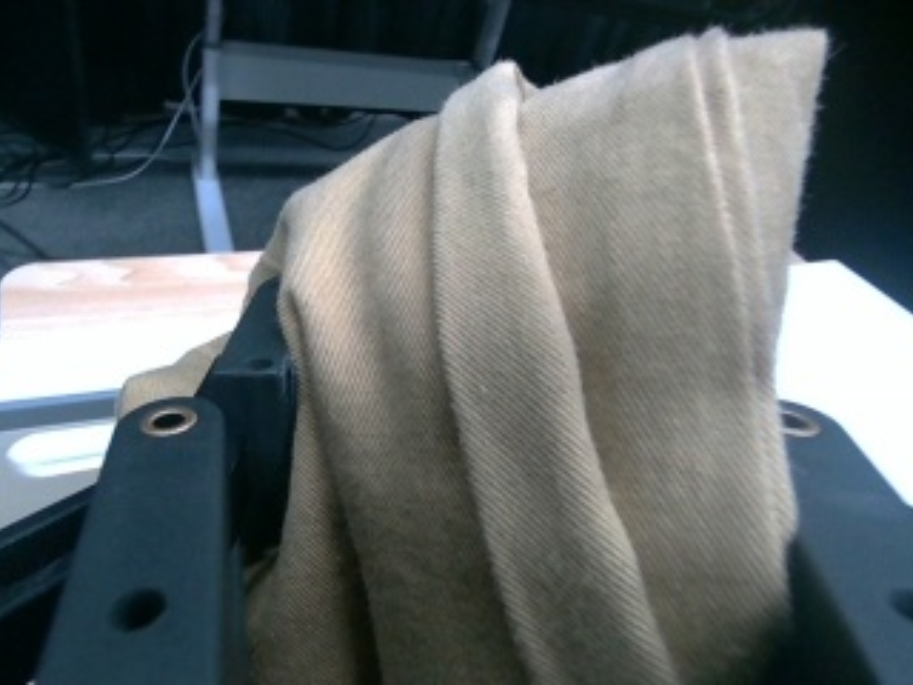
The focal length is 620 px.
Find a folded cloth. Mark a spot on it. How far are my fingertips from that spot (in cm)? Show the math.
Where the fingertips would meet: pixel (423, 316), depth ~ 10.8 cm
Folded cloth: pixel (549, 401), depth ~ 6.4 cm
Forward = object depth - fingertip depth = 6.4 - 10.8 = -4.4 cm
Right of the fingertips ~ 1.1 cm
Down from the fingertips ~ 1.1 cm
Total distance = sqrt(forward**2 + right**2 + down**2) = sqrt((-4.4)**2 + 1.1**2 + 1.1**2) = 4.7 cm
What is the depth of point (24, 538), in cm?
6.9
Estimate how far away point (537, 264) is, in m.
0.067
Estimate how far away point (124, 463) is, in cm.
6.9
